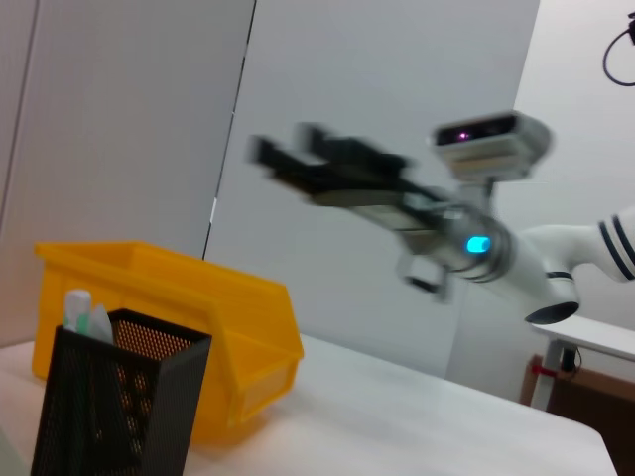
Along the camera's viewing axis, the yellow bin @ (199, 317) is 472 mm out.
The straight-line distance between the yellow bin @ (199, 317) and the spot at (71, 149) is 275 mm.
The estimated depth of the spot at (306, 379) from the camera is 709 mm.
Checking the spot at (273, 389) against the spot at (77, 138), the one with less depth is the spot at (273, 389).
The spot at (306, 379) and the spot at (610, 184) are 2335 mm apart.
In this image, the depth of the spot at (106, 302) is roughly 506 mm.
